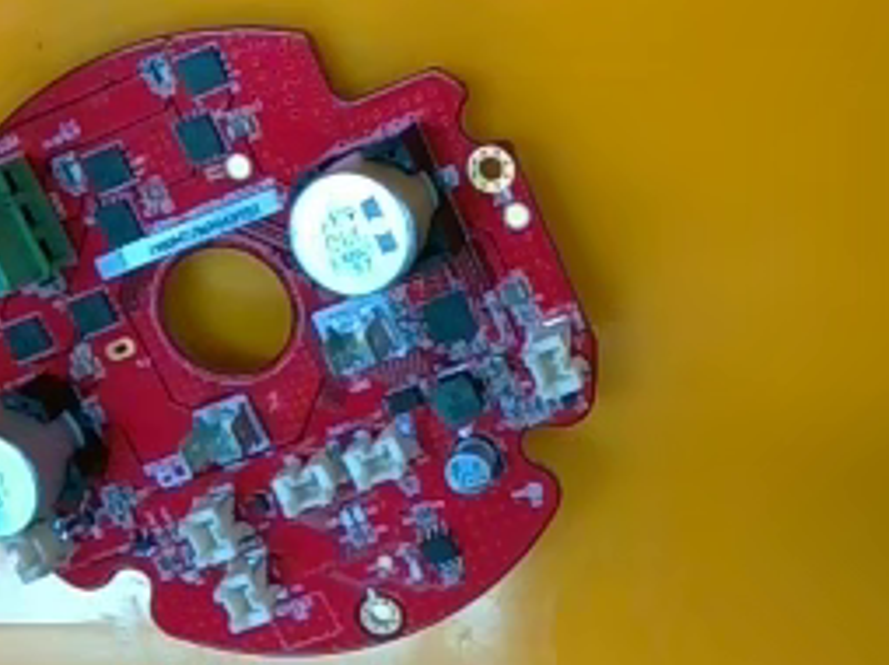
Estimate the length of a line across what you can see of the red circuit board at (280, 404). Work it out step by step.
Real size: about 9.0 cm
Endpoints: (130, 49), (380, 639)
Size in the image = sqrt((380 - 130)^2 + (639 - 49)^2) = 641 px
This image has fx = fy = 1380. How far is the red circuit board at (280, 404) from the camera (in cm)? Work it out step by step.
Depth = focal length * real size / size in the image = 1380 * 9.0 / 641 = 19.4 cm
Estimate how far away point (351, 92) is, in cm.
18.2
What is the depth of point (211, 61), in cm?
17.6
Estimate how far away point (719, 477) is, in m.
0.209
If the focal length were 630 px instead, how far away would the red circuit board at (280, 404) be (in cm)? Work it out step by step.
Depth = focal length * real size / size in the image = 630 * 9.0 / 641 = 8.8 cm
